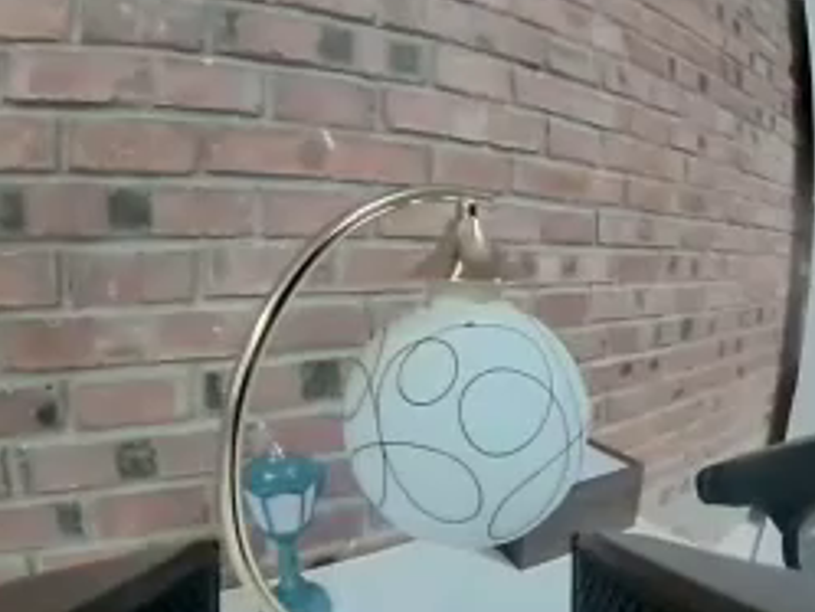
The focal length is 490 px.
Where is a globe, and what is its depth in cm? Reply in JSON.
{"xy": [466, 397], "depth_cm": 21.0}
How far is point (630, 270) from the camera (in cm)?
74.3
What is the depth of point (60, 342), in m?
0.39
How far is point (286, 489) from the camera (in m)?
0.41
